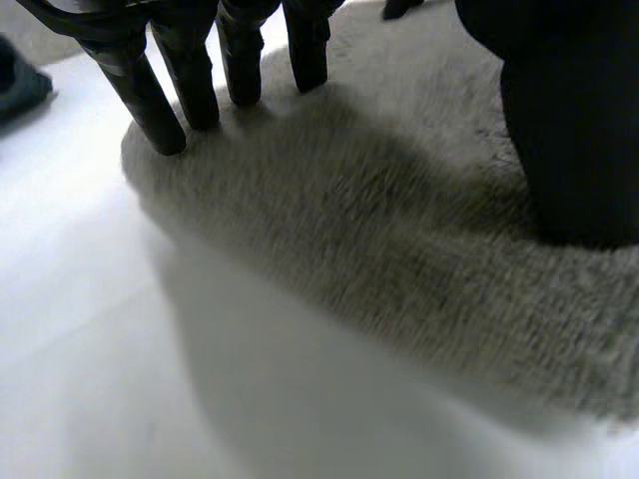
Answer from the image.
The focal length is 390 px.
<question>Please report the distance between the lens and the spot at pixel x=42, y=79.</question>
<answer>361 mm</answer>
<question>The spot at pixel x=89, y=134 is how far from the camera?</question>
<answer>281 mm</answer>
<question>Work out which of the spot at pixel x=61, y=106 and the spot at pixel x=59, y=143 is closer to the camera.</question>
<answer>the spot at pixel x=59, y=143</answer>
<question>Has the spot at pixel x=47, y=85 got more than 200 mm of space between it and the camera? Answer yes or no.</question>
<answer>yes</answer>
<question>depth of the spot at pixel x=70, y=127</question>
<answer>301 mm</answer>
